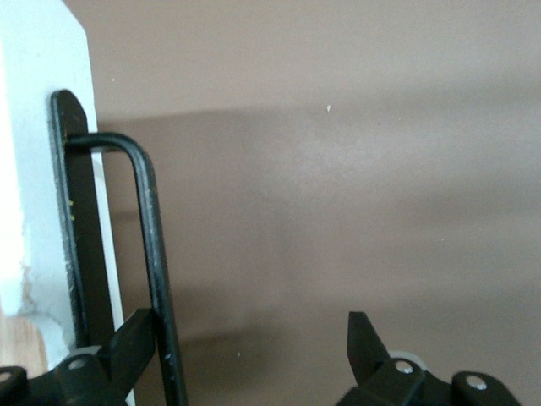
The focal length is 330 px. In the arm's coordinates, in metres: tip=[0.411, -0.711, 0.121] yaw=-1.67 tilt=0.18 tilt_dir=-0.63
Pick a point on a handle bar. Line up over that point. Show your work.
Handle bar: pixel (153, 255)
Where the gripper would land: (248, 286)
Error right in the picture ≈ -0.043 m
Error up in the picture ≈ 0.040 m
Picture right, in the arm's axes = (cos(yaw), sin(yaw)) = (cos(-1.67), sin(-1.67)) = (-0.099, -0.995)
Picture up, in the arm's axes = (-sin(yaw), cos(yaw)) = (0.995, -0.099)
Move = error right × picture right + error up × picture up = -0.043 × (-0.099, -0.995) + 0.040 × (0.995, -0.099) = (0.044, 0.039) m
Goal = tip + move = (0.411, -0.711) + (0.044, 0.039) = (0.455, -0.672) m
Length of the move = √(0.044² + 0.039²) = 0.059 m
Lined up before the move (within 0.02 m)? 0.059 ≥ 0.02, so no
